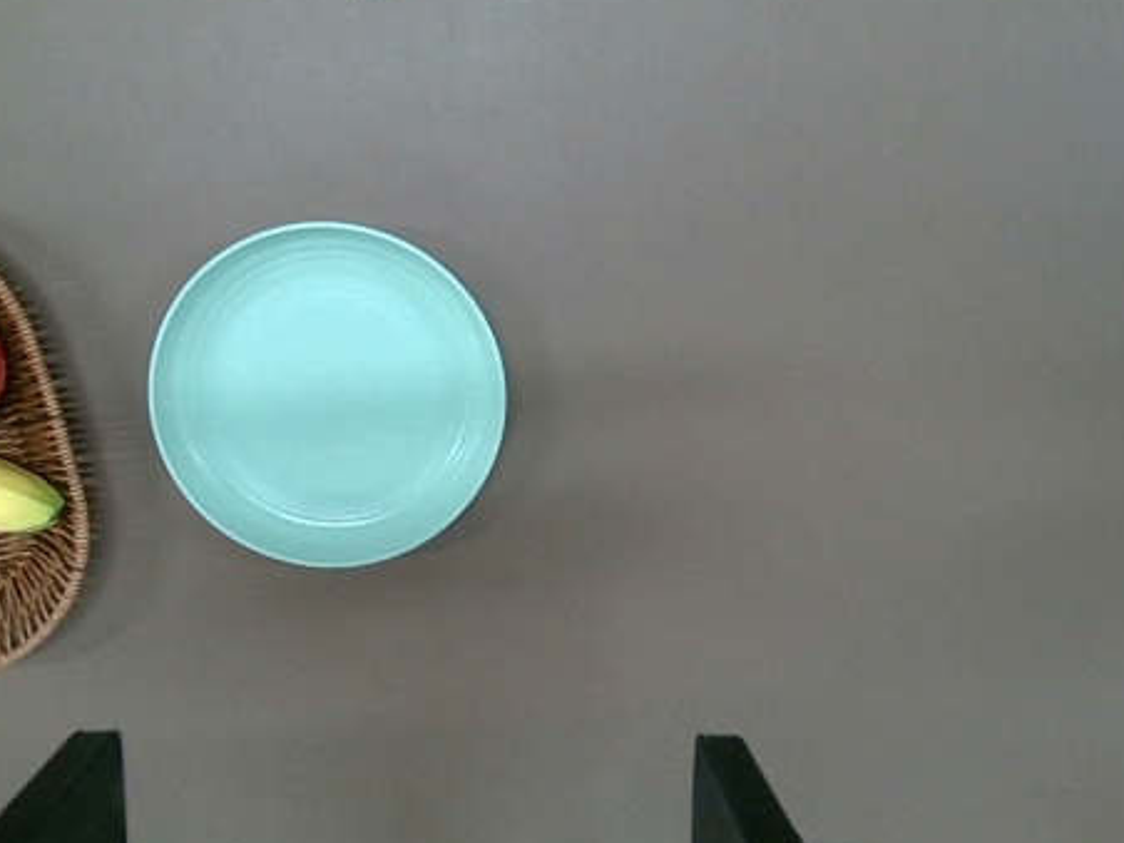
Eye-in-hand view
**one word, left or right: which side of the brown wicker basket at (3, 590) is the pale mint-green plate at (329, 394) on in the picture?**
right

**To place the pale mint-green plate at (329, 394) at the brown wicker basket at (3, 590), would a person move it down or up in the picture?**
down

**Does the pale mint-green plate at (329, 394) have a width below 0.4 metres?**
yes

